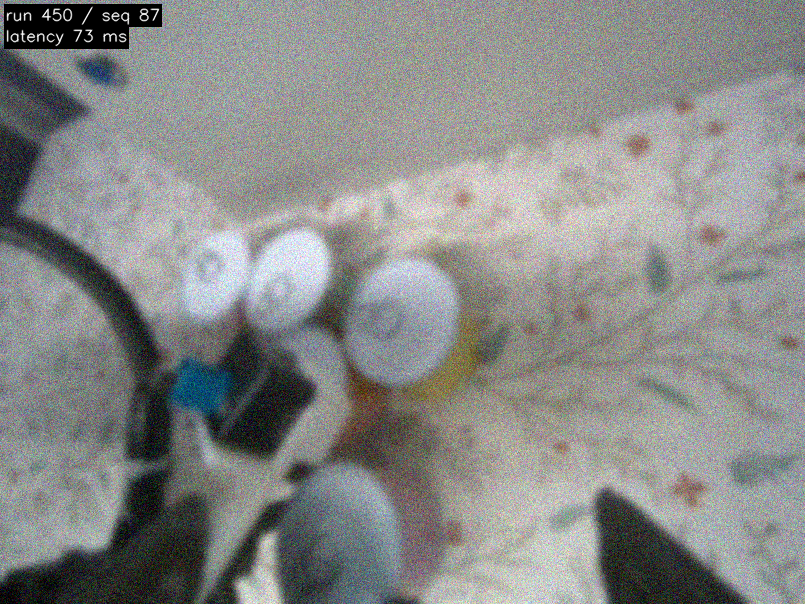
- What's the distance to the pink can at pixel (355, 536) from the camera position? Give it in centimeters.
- 20.4 centimeters
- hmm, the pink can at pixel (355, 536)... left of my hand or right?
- left
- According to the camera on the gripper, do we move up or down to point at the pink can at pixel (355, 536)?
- down
